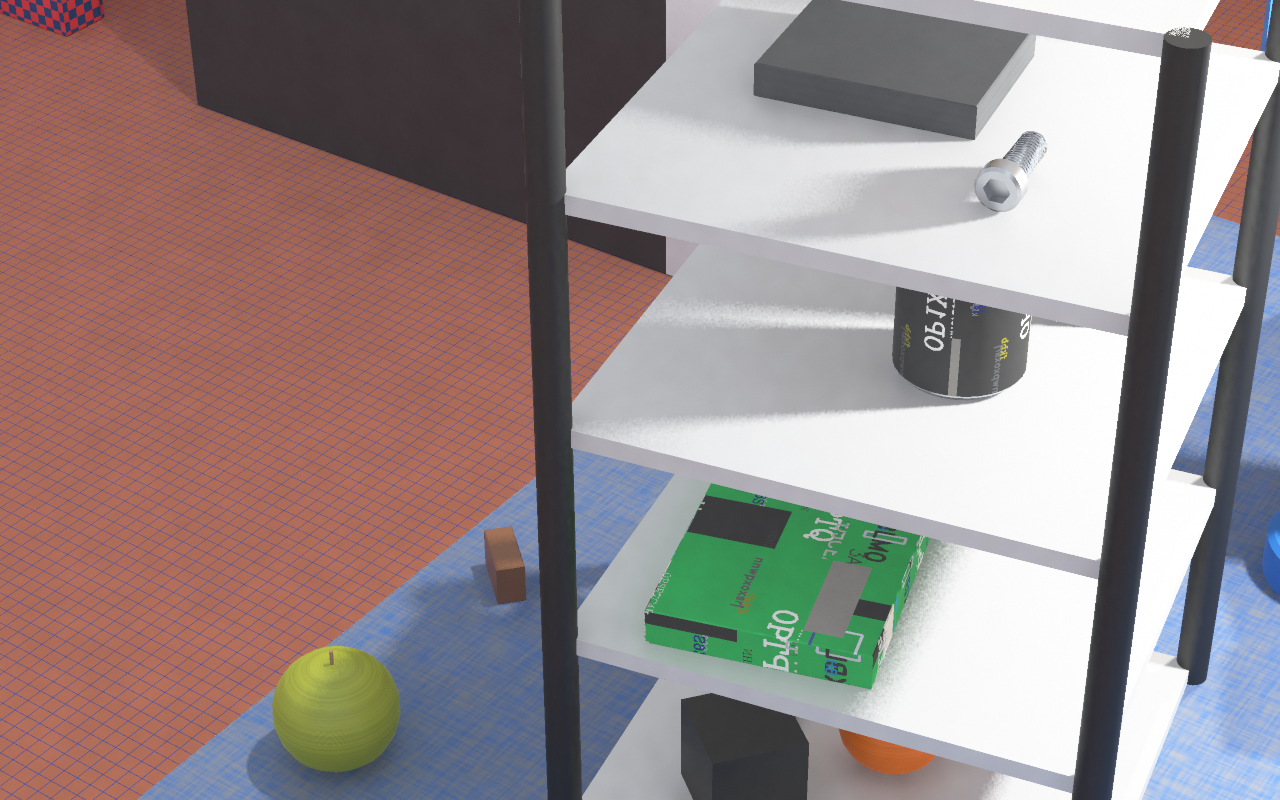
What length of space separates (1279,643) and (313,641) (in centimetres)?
125.5

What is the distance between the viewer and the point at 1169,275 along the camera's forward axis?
1.162 m

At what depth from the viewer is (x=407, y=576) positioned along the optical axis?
9.081ft

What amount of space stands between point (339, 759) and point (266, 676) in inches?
43.17

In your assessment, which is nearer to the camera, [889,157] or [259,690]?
[889,157]

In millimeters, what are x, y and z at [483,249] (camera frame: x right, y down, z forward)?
(-203, -196, 3330)

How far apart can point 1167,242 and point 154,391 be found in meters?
2.081

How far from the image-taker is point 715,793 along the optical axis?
59.21 inches

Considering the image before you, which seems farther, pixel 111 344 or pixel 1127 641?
pixel 111 344

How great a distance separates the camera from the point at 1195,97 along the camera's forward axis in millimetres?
1111

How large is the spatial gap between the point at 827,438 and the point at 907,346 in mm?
71

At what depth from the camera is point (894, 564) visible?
1.467 metres

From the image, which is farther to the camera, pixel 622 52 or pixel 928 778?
pixel 622 52

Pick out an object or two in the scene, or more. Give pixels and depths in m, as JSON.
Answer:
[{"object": "block", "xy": [505, 565], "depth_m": 1.711}]

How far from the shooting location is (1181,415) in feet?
4.519

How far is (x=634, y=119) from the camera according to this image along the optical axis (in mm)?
1352

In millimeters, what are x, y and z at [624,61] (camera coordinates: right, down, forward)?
(-19, -415, 3139)

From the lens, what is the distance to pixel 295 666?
157.2 cm
